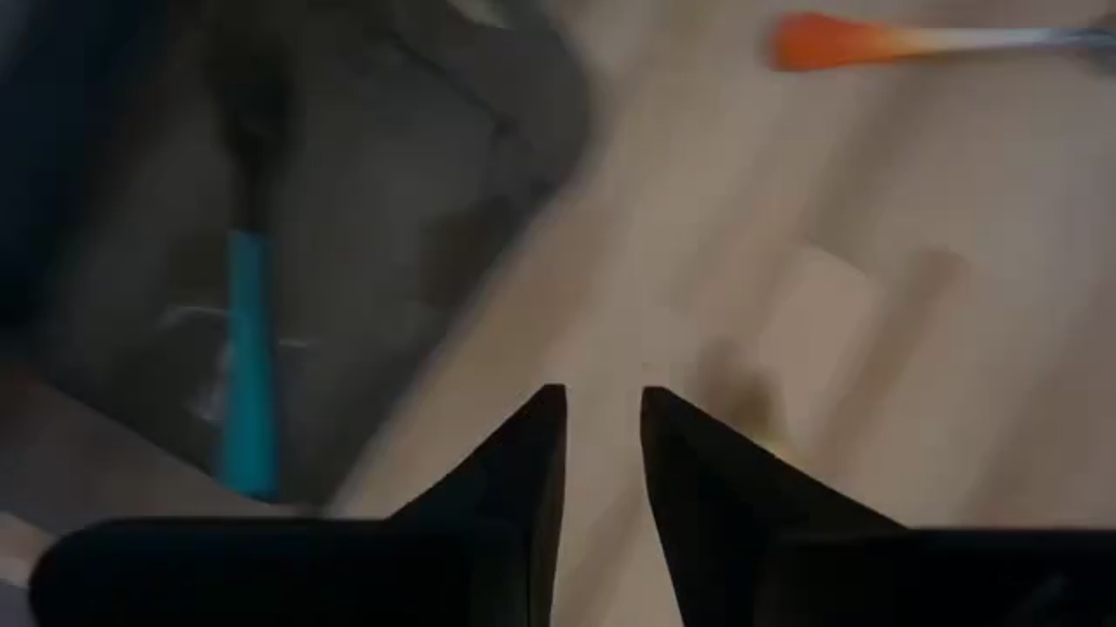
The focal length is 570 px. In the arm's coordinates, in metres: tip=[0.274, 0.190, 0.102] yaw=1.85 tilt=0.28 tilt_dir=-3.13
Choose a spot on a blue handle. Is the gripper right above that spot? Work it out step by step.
Blue handle: pixel (250, 446)
Where the gripper would land: (566, 344)
Error right in the image ≈ -0.120 m
Error up in the image ≈ -0.036 m
Image right, in the arm's axes = (cos(yaw), sin(yaw)) = (cos(1.85), sin(1.85)) = (-0.276, 0.961)
Image up, in the arm's axes = (-sin(yaw), cos(yaw)) = (-0.961, -0.276)
Move = error right × image right + error up × image up = -0.120 × (-0.276, 0.961) + (-0.036) × (-0.961, -0.276) = (0.068, -0.105) m
Goal = tip + move = (0.274, 0.190) + (0.068, -0.105) = (0.342, 0.085) m
Distance to move = √(0.068² + (-0.105)²) = 0.125 m
Lined up (within 0.02 m)? 0.125 ≥ 0.02, so no
